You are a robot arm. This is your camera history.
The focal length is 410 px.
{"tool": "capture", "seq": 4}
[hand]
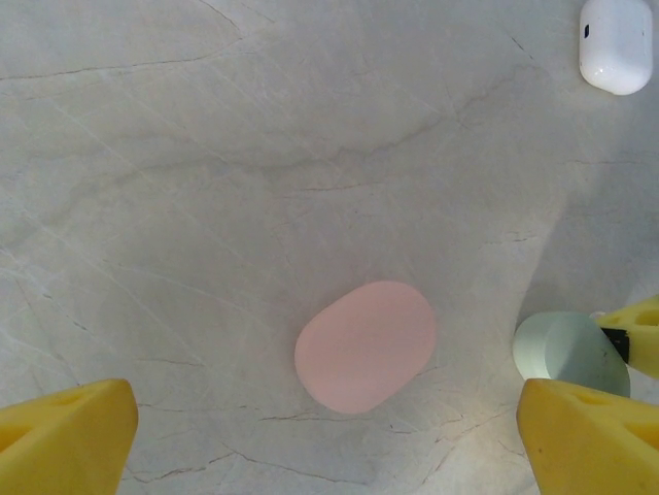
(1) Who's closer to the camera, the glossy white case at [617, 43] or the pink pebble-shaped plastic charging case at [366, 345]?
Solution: the pink pebble-shaped plastic charging case
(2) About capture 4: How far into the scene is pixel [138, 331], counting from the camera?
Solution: about 15.4 cm
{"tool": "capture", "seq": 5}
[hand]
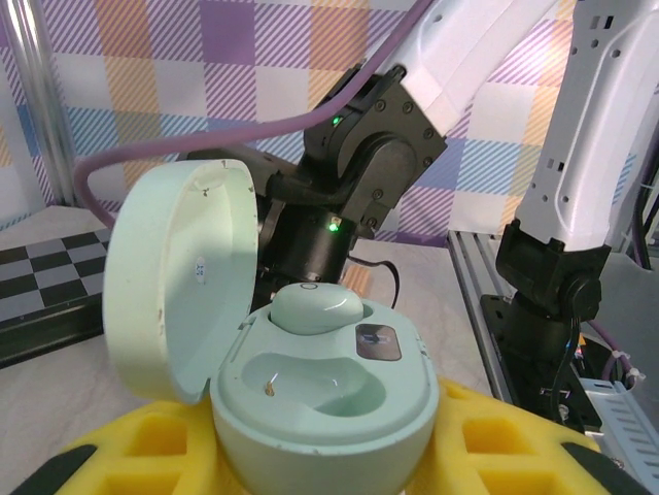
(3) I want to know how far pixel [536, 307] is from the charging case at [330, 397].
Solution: about 39.2 cm
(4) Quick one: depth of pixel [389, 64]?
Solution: about 23.1 cm
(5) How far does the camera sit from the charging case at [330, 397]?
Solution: about 6.5 cm
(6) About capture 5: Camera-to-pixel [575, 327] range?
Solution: about 37.8 cm
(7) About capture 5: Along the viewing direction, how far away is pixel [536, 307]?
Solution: about 39.6 cm
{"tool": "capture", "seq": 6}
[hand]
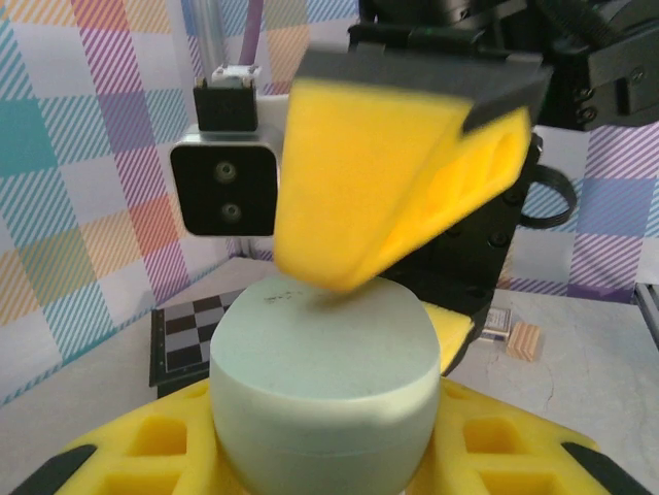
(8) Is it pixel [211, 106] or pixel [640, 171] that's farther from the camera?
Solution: pixel [640, 171]
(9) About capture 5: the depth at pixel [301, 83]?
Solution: about 65.7 cm
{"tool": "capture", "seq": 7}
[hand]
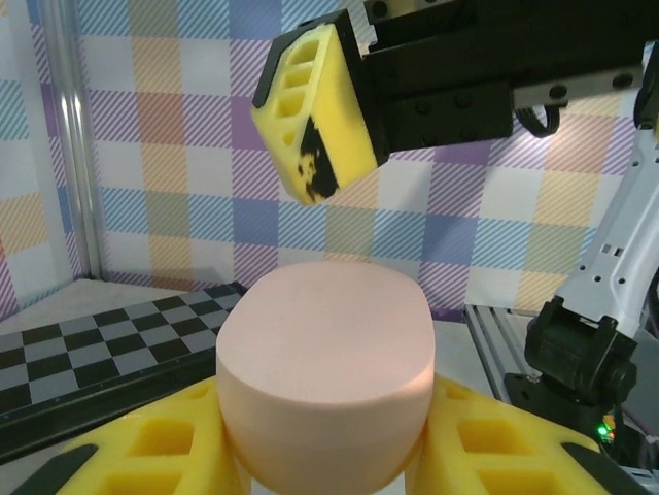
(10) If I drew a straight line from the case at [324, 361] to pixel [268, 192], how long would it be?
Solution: about 69.3 cm
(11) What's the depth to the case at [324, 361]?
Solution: about 6.1 cm
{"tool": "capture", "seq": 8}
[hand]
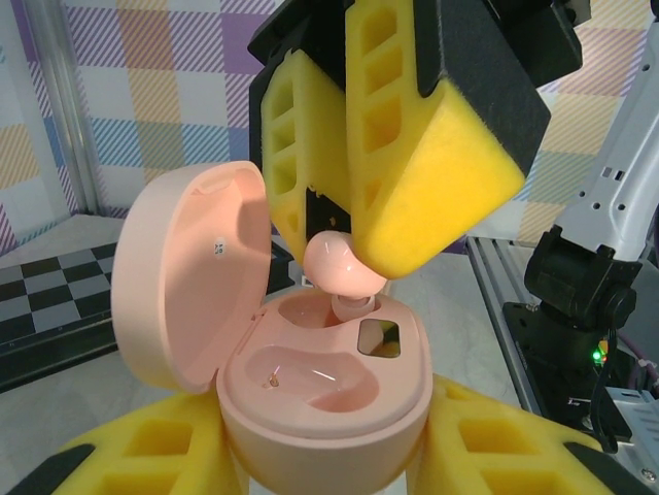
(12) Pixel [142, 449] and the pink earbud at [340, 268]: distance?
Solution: about 4.7 cm
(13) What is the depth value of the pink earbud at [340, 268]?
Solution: about 8.4 cm
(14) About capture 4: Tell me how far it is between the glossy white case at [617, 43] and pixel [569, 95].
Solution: about 3.4 cm
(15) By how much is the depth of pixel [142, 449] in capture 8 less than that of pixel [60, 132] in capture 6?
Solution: 49.1 cm
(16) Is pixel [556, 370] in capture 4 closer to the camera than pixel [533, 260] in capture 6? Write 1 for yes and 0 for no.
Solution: 1
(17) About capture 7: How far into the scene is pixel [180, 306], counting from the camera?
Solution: about 59.1 cm
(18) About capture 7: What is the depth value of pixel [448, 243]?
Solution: about 71.3 cm
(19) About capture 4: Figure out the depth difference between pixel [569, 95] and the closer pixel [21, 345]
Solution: about 9.8 cm
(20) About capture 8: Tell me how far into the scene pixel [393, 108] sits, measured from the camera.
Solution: about 8.4 cm
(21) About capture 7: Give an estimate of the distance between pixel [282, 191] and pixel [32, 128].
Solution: about 42.9 cm
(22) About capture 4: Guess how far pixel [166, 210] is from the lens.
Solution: about 16.2 cm
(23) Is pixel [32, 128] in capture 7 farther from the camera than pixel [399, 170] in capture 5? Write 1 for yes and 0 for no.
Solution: 1
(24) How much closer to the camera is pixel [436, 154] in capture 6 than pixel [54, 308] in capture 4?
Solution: 8.3 cm
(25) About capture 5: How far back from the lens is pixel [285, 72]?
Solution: about 65.4 cm
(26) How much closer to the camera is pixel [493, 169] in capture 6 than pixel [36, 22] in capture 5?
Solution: 56.6 cm
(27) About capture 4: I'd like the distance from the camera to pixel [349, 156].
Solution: about 19.0 cm
